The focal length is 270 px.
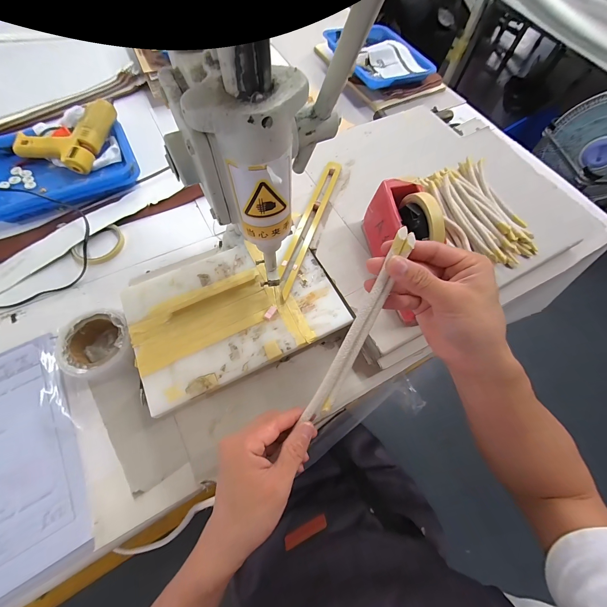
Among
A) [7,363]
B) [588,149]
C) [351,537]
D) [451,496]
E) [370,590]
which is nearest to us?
[370,590]

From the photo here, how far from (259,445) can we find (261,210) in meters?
0.214

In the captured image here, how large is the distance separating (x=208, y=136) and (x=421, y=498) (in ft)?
2.087

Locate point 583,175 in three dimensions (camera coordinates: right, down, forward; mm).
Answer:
(1093, -500, 1056)

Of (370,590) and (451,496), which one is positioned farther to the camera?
(451,496)

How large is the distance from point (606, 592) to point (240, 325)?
410 millimetres

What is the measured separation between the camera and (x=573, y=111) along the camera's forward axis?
107.2 cm

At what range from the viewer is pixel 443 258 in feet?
0.789

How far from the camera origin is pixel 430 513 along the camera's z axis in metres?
0.485

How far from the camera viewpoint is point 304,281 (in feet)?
1.408

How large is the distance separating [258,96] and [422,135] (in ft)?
1.821

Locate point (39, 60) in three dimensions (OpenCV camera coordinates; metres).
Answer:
(-0.817, -0.750, 0.837)

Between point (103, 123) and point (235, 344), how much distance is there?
0.550 meters

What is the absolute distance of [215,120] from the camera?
0.565 feet

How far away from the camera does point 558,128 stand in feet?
3.661

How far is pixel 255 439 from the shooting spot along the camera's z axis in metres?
0.249

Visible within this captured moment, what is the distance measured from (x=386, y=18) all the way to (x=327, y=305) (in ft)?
6.821

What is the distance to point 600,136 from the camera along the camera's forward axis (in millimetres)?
1024

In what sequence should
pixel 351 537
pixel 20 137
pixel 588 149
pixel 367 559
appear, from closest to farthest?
pixel 367 559
pixel 351 537
pixel 20 137
pixel 588 149

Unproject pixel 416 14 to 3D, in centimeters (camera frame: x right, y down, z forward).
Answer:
(63.7, -163.2, 153.0)

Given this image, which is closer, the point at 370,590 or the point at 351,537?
the point at 370,590

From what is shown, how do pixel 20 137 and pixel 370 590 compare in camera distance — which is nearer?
pixel 370 590

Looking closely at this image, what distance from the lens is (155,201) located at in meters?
0.544
